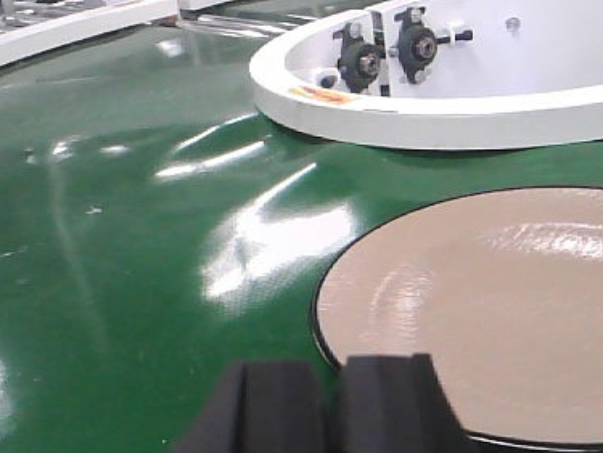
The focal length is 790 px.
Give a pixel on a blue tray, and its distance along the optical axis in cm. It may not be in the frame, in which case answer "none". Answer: none
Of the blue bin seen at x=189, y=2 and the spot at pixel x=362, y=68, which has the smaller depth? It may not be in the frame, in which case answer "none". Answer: none
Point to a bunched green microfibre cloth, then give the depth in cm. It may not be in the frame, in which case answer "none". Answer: none
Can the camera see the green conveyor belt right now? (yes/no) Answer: yes
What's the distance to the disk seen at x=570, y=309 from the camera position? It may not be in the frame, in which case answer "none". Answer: Close to 37.9 centimeters.
